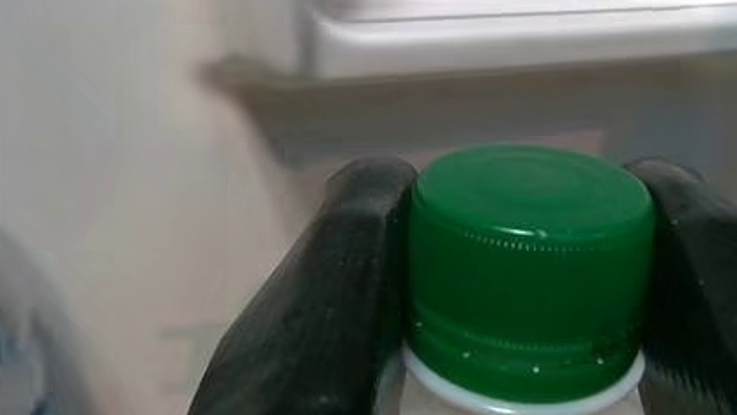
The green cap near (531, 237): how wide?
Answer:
Approximately 2.5 centimeters
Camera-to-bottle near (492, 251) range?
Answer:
Approximately 7.1 centimeters
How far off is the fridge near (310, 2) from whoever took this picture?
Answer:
Approximately 20.0 centimeters
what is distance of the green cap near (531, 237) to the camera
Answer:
Approximately 7.1 centimeters
